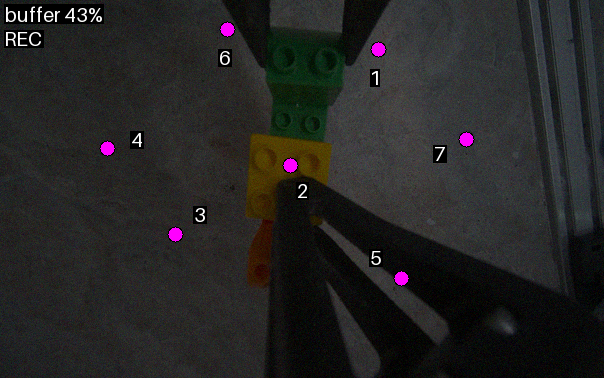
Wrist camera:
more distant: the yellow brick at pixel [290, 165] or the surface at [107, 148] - the surface at [107, 148]
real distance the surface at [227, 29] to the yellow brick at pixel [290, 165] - 18 cm
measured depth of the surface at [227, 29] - 20 cm
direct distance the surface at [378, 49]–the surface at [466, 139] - 13 cm
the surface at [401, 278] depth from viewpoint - 7 cm
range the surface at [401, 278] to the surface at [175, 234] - 25 cm
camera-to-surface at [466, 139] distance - 23 cm
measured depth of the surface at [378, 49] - 21 cm
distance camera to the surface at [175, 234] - 23 cm
